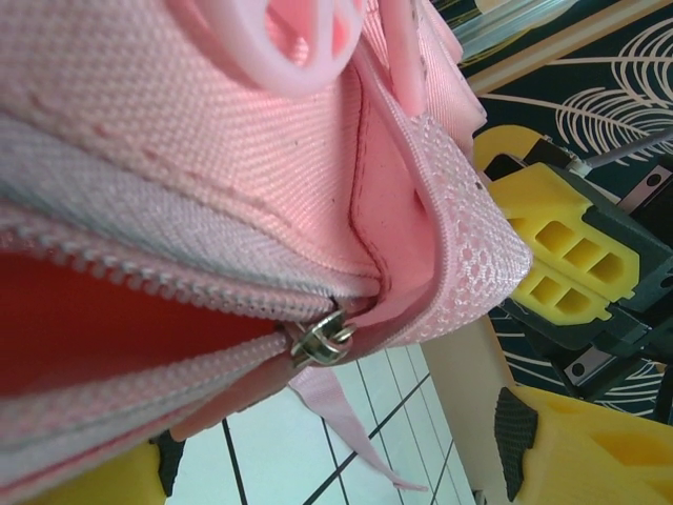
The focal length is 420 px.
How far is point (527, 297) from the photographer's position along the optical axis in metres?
0.159

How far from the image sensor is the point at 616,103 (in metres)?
0.662

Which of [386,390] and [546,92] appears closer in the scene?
[386,390]

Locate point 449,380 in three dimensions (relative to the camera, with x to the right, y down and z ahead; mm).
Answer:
(193, 210, 696)

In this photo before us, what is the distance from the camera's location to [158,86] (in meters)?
0.042

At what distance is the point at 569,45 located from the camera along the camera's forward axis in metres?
0.695

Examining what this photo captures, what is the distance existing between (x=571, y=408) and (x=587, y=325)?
3.81 inches

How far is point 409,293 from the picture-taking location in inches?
2.95

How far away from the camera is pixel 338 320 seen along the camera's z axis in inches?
2.59

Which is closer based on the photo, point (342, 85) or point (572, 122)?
point (342, 85)

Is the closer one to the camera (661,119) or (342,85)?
(342,85)

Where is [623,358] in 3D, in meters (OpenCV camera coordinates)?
(0.122, 0.044, 0.174)

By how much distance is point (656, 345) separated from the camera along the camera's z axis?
0.569 ft

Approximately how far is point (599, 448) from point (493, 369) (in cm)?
67.2

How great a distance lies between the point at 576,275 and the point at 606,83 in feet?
2.264

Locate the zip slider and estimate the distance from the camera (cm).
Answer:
(321, 342), 6.3 cm

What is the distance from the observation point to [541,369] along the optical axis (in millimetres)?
660

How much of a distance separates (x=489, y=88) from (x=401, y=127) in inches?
30.21
